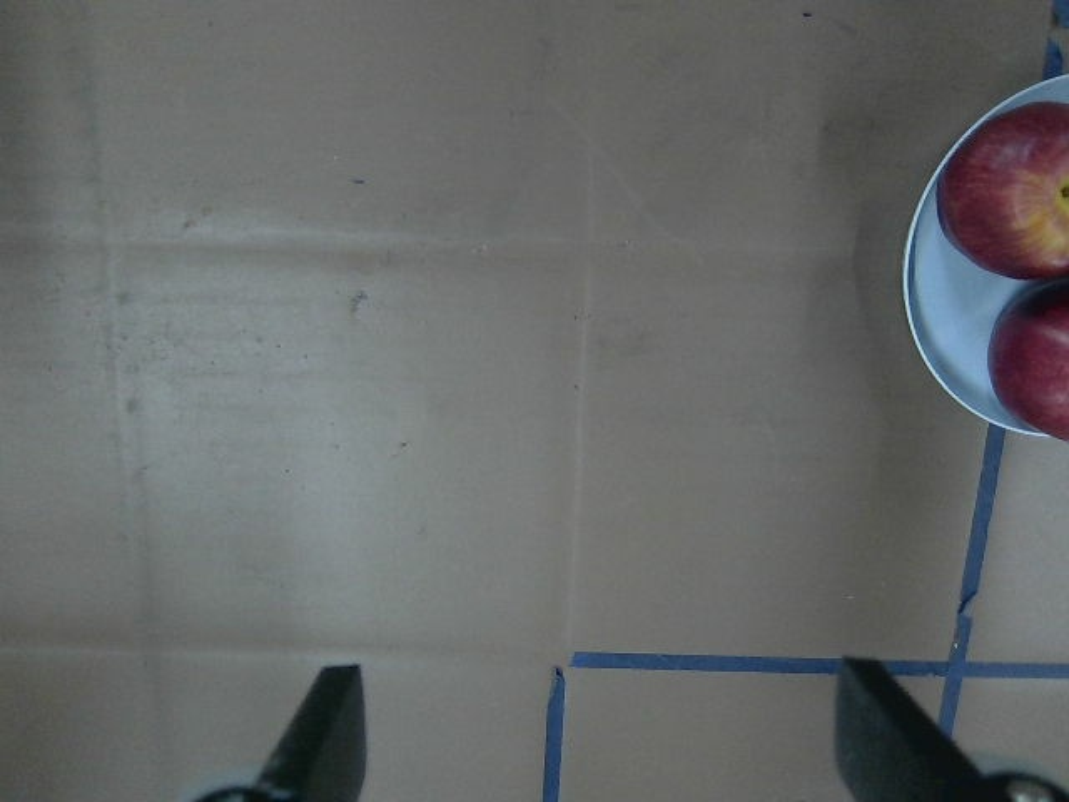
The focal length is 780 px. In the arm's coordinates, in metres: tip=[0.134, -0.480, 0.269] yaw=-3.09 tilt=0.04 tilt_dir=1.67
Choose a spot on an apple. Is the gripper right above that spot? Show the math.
Apple: pixel (1004, 182)
Spot straight below the gripper: (559, 431)
Gap right in the picture ≈ 0.193 m
Gap up in the picture ≈ 0.120 m
Picture right, in the arm's axes = (cos(yaw), sin(yaw)) = (cos(-3.09), sin(-3.09)) = (-0.999, -0.052)
Picture up, in the arm's axes = (-sin(yaw), cos(yaw)) = (0.052, -0.999)
Move = gap right × picture right + gap up × picture up = 0.193 × (-0.999, -0.052) + 0.120 × (0.052, -0.999) = (-0.187, -0.130) m
Goal = tip + move = (0.134, -0.480) + (-0.187, -0.130) = (-0.053, -0.610) m
Distance to move = √((-0.187)² + (-0.130)²) = 0.228 m
Lined up (within 0.02 m)? 0.228 ≥ 0.02, so no
